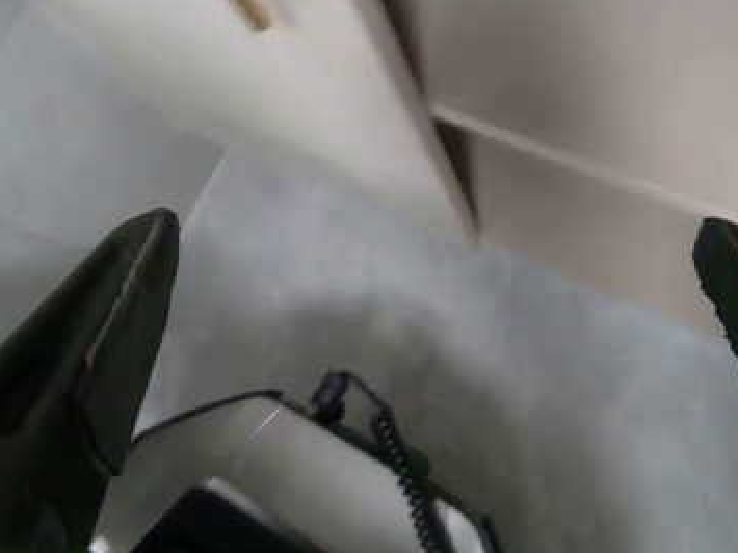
Q1. Which of the spot at pixel (x=734, y=179) and the spot at pixel (x=28, y=186) is the camera farther from?
a. the spot at pixel (x=28, y=186) b. the spot at pixel (x=734, y=179)
A1. a.

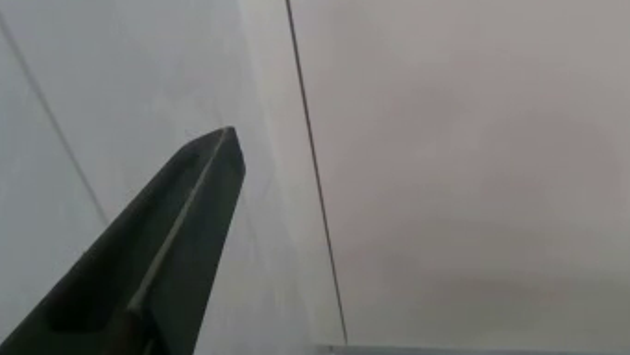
Q2. Which of the spot at pixel (x=584, y=12) and the spot at pixel (x=385, y=183) is the camera farther from?
a. the spot at pixel (x=385, y=183) b. the spot at pixel (x=584, y=12)
A2. a.

